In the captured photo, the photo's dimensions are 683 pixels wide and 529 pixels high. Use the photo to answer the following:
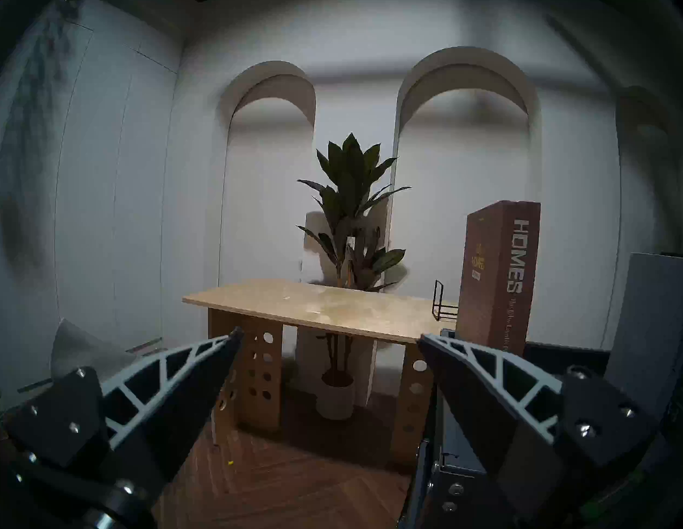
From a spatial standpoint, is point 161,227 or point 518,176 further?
point 161,227

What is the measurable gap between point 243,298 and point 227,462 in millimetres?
752

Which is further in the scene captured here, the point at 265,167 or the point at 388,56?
the point at 265,167

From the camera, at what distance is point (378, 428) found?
54.74 inches

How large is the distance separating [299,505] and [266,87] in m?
2.470

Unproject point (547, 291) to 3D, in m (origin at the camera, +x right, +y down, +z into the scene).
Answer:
(1.092, 0.141, 1.291)

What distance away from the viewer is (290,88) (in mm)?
1765

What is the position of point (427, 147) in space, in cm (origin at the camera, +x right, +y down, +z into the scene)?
(52.9, -72.3, 157.8)

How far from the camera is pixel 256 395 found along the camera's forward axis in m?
1.291

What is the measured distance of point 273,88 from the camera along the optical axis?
180.1 cm

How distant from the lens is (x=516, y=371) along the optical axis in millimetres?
77

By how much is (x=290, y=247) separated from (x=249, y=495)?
4.621 feet

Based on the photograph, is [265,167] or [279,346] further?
[265,167]

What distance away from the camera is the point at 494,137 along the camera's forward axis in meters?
1.465

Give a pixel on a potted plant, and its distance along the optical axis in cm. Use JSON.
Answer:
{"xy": [352, 206], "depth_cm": 136.3}

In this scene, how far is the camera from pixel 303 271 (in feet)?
5.408

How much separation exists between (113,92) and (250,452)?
222.6cm

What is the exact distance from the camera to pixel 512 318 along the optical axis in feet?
0.861
